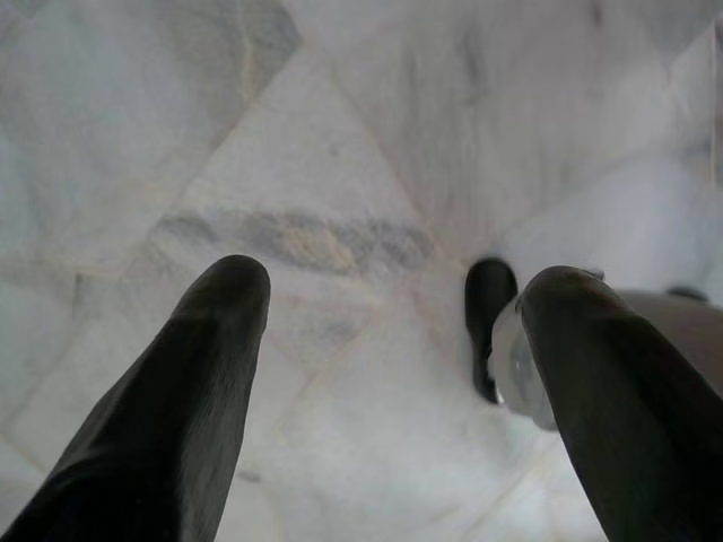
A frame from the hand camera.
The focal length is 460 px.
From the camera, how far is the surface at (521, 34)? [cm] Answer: 60.9 cm
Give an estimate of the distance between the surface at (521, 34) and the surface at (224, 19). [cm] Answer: 40.8 cm
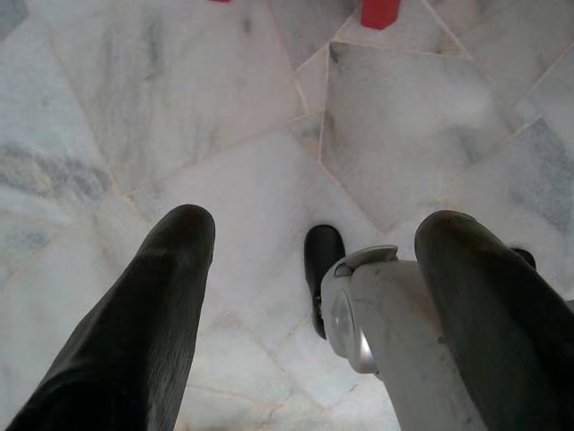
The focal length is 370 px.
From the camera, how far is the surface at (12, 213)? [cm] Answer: 66.1 cm
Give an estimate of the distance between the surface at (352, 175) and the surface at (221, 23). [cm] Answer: 35.1 cm
